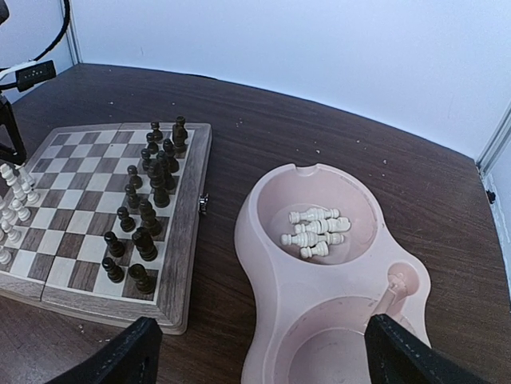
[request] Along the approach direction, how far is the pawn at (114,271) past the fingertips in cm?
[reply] 9.5 cm
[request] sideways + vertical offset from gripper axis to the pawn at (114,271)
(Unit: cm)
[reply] left by 12.7 cm, down by 5.9 cm
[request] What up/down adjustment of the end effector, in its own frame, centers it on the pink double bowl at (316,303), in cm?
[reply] down by 6.8 cm
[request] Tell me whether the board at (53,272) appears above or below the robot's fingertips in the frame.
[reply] above
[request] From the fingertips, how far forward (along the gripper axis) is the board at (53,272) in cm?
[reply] 9.1 cm
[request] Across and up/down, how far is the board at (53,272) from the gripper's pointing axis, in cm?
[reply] left by 20.3 cm, down by 6.9 cm
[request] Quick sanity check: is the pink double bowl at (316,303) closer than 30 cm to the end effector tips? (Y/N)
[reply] Y
